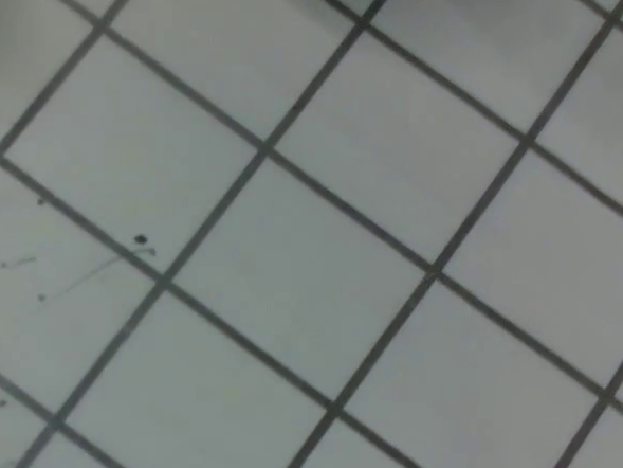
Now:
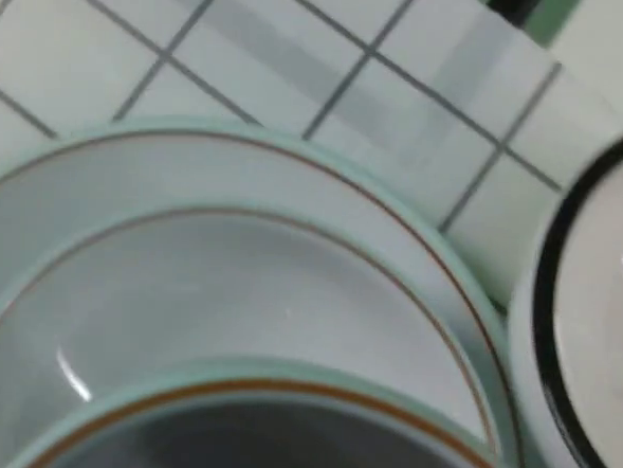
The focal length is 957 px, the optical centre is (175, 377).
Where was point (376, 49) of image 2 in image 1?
out of view
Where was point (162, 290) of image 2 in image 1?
out of view
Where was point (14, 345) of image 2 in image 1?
out of view
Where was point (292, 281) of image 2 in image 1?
out of view
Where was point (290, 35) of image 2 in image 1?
out of view
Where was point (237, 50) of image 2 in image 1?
out of view
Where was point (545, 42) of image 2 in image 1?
out of view
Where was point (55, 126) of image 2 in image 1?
out of view
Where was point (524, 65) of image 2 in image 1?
out of view
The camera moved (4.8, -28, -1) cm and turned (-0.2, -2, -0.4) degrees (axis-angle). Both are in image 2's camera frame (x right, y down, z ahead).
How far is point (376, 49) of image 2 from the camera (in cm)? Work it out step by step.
Same point in image 1: out of view, so can't triangulate
Depth ≈ 28.9 cm
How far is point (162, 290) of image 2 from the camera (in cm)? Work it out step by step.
Same point in image 1: out of view, so can't triangulate
Depth ≈ 26.7 cm
